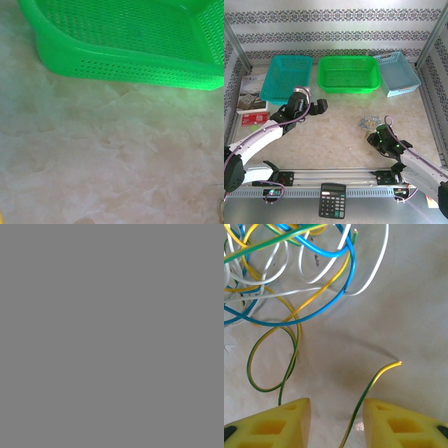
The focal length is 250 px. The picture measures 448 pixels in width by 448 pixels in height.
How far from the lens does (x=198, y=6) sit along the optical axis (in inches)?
19.53

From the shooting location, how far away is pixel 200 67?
292mm

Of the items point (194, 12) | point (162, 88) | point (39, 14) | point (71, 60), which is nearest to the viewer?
point (39, 14)

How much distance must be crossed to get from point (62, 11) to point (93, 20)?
4.6 cm

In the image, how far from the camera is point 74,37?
36.0 centimetres

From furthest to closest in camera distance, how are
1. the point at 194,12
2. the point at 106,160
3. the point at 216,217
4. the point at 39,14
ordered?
the point at 194,12, the point at 216,217, the point at 106,160, the point at 39,14

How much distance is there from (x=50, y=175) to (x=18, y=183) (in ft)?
0.105

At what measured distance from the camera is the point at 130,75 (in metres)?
0.326

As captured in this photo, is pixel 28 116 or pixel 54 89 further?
pixel 54 89

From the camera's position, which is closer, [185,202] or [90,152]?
[90,152]

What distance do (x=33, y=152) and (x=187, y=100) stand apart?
25.5 centimetres

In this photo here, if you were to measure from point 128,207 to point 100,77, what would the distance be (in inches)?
6.38

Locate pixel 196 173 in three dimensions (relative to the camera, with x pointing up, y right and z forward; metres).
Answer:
(-0.087, 0.120, 0.347)

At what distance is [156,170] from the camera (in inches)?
12.64

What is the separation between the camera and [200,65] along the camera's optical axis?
292 mm

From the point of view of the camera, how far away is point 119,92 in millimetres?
355

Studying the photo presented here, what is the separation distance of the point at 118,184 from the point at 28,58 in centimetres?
18.6

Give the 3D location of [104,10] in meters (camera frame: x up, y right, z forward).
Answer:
(0.160, -0.011, 0.411)

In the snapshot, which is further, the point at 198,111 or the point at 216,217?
the point at 198,111

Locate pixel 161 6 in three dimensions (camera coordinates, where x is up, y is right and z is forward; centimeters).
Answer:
(19.9, 9.4, 48.3)

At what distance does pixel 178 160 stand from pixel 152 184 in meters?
0.058

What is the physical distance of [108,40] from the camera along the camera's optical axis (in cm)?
38.4

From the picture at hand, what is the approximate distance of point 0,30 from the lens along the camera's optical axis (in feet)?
1.053
